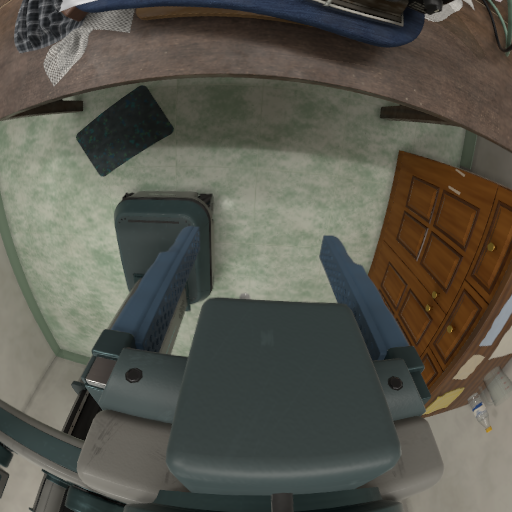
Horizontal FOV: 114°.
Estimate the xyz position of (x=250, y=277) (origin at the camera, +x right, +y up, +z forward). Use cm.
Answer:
(-3.2, -12.4, 147.4)

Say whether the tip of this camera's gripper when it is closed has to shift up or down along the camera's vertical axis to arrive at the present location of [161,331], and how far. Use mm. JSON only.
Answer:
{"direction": "down", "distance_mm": 39}

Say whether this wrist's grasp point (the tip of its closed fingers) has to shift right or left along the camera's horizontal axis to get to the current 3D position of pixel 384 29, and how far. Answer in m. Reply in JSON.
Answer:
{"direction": "right", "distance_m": 0.174}

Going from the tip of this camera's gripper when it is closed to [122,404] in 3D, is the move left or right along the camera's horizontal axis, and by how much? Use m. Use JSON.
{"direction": "left", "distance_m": 0.034}

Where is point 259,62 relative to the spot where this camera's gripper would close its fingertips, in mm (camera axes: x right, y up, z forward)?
(2, 308, 169)

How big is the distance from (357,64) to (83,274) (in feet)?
6.06

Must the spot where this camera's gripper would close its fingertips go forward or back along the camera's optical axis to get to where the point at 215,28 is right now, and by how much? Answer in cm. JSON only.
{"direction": "forward", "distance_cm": 13.6}

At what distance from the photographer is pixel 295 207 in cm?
126.7

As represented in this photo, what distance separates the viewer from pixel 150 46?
314 millimetres

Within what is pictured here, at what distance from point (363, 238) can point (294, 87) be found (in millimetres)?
869

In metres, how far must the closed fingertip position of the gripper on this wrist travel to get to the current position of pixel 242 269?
1.28

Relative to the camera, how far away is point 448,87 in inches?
12.80

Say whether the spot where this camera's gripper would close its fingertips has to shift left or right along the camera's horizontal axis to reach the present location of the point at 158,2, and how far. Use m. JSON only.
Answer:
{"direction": "left", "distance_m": 0.138}

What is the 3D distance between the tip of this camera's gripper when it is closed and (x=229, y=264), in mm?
1275

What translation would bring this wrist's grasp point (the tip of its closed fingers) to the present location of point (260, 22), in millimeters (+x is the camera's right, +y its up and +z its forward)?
(4, 377, 131)

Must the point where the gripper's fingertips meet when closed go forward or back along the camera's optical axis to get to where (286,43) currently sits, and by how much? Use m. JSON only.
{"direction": "forward", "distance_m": 0.151}

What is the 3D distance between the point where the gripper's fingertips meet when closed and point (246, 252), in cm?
122.8

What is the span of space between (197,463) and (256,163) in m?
1.23

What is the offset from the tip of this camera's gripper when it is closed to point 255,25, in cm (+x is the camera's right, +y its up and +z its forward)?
(-0.4, 37.1, 13.4)

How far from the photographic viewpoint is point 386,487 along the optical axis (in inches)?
1.22
